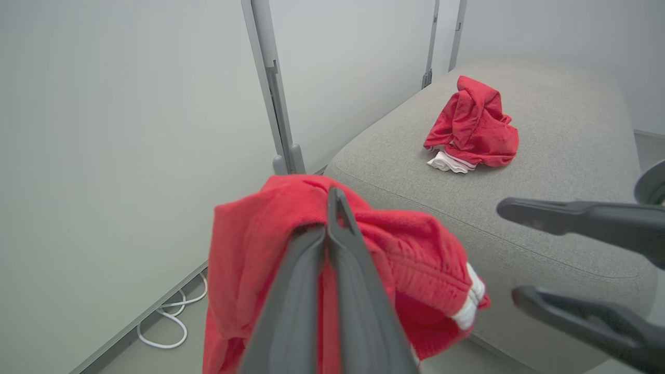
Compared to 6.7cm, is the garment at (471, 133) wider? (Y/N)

Y

